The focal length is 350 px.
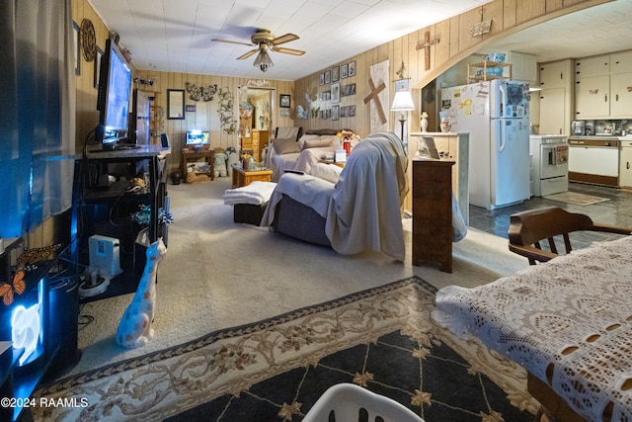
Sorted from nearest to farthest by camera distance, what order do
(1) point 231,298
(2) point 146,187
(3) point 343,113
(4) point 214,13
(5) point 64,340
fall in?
1. (5) point 64,340
2. (1) point 231,298
3. (2) point 146,187
4. (4) point 214,13
5. (3) point 343,113

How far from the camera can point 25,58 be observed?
163 centimetres

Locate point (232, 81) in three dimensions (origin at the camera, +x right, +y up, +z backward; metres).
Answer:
(-1.93, 2.99, -8.04)

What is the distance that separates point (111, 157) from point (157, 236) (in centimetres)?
61

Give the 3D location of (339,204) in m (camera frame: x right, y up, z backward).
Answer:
(0.19, 0.06, -2.85)

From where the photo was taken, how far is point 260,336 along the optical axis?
5.89 feet

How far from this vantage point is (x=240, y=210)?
4.00 meters

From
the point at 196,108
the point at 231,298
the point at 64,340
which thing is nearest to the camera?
the point at 64,340

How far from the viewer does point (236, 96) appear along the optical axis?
26.7 feet

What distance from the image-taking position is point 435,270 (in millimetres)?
2643

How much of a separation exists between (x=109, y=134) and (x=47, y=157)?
2.30 ft

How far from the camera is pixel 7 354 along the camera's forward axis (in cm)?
107

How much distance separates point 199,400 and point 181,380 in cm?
16

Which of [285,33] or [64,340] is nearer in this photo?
[64,340]

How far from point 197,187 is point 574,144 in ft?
24.7

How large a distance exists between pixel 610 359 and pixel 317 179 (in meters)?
2.82

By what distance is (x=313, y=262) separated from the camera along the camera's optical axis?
112 inches

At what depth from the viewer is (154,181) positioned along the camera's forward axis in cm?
235

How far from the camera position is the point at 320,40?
4.96 m

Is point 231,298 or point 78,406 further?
point 231,298

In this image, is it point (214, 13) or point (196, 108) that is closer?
point (214, 13)

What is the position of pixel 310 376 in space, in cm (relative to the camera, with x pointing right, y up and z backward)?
(-2, -72, -151)

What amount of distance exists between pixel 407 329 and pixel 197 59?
20.3 feet
